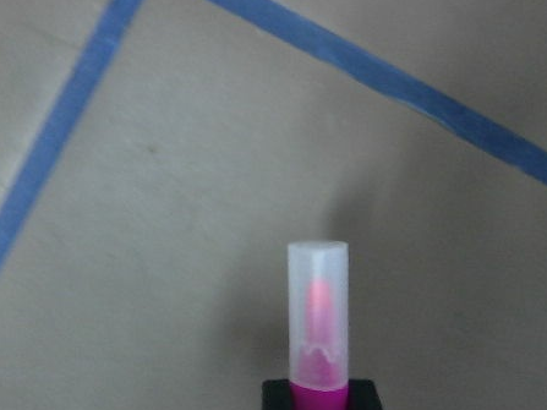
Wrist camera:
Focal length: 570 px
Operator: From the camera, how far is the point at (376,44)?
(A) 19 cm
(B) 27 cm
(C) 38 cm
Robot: A
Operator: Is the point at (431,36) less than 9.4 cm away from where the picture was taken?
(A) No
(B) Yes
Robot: A
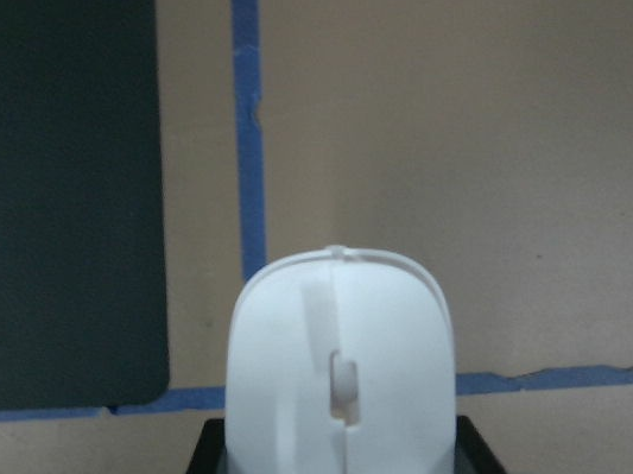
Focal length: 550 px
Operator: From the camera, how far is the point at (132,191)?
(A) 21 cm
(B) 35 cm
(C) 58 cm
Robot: A
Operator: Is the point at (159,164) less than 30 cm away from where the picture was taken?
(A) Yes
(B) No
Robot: A
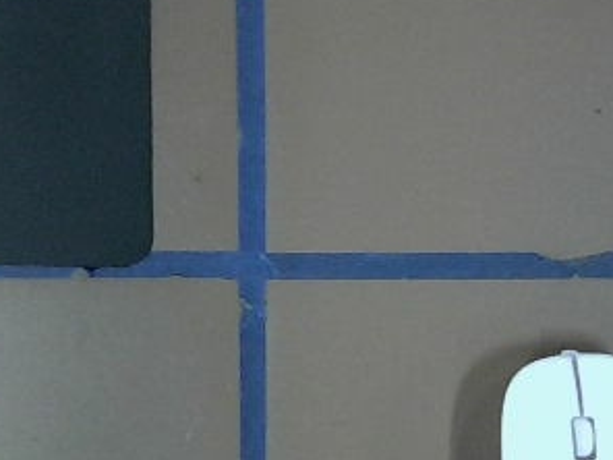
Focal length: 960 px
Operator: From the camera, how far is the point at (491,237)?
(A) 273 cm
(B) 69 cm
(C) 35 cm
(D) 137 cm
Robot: C
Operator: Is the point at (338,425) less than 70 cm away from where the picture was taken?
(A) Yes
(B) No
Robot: A
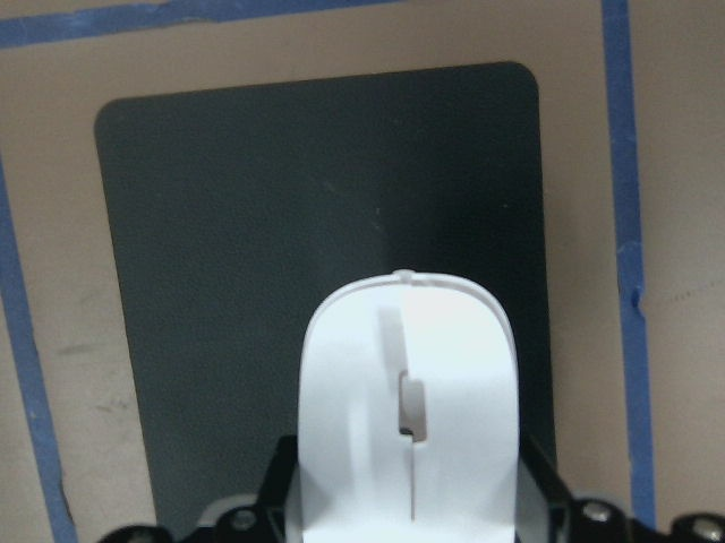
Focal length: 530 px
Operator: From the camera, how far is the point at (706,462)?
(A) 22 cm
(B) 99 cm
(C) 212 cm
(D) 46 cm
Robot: A
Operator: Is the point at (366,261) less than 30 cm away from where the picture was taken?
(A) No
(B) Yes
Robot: B
